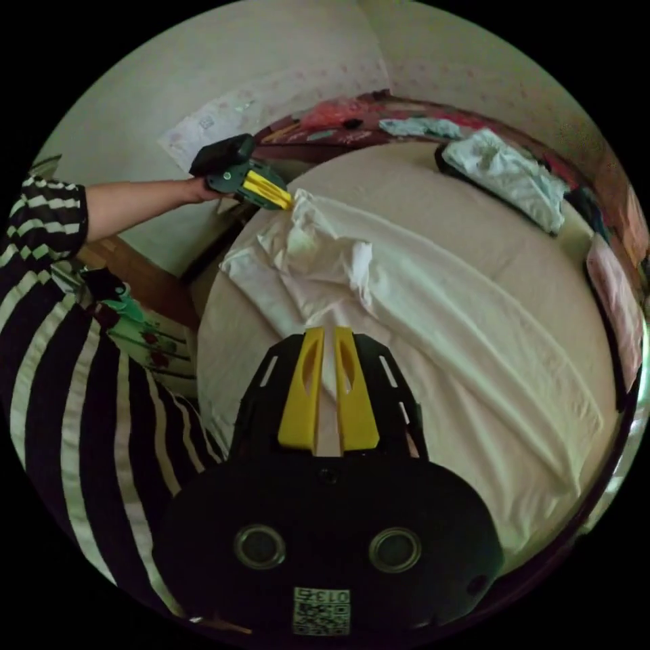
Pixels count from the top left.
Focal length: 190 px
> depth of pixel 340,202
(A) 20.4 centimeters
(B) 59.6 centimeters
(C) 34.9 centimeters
C
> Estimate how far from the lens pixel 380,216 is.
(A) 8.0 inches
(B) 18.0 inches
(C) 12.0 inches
C
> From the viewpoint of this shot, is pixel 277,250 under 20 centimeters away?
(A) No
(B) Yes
A
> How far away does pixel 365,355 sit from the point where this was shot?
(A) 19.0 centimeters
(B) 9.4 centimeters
B
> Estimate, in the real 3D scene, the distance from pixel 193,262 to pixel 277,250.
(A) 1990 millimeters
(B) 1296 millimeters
A
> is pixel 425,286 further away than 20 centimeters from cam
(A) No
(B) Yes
B
